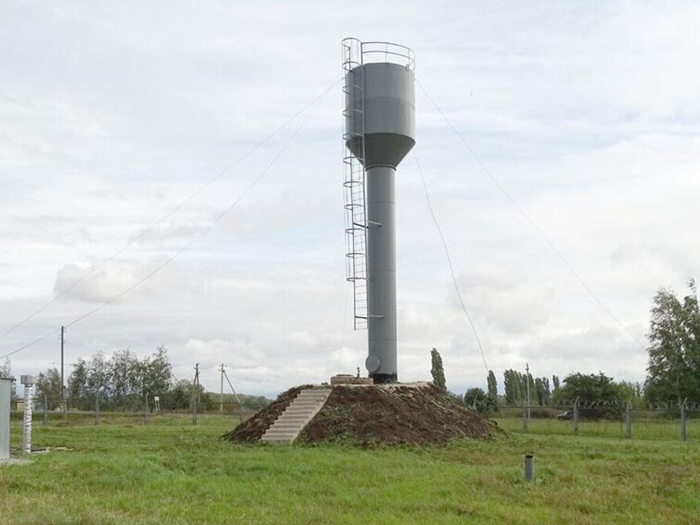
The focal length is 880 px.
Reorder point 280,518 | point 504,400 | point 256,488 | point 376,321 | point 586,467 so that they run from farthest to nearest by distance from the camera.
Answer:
1. point 504,400
2. point 376,321
3. point 586,467
4. point 256,488
5. point 280,518

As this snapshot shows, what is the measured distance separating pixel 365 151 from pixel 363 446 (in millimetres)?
12553

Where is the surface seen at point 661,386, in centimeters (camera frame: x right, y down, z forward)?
(1914, 764, 5445)

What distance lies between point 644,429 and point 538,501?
2347cm

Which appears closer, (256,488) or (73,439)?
(256,488)

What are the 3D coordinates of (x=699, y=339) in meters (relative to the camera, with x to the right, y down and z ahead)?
(21.68, 4.77, 54.96)

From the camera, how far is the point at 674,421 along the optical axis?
3958 centimetres

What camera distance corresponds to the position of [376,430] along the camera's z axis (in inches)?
1181

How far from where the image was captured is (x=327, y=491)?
18.8m

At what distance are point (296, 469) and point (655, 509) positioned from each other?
8.86 metres

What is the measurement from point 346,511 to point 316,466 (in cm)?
667

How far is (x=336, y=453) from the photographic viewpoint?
2672 centimetres

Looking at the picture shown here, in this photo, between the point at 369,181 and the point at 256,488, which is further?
the point at 369,181

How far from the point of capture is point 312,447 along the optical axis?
94.8 ft

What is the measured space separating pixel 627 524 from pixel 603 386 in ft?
145

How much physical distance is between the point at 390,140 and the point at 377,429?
39.0ft

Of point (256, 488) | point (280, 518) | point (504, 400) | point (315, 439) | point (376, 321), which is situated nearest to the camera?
point (280, 518)

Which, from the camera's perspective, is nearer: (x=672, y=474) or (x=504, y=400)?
(x=672, y=474)

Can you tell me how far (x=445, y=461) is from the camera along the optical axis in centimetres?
2591

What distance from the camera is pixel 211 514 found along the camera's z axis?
15347mm

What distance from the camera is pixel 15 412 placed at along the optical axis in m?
60.4

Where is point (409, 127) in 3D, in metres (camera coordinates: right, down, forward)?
(2.43, -5.50, 36.14)

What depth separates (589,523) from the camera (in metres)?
15.3
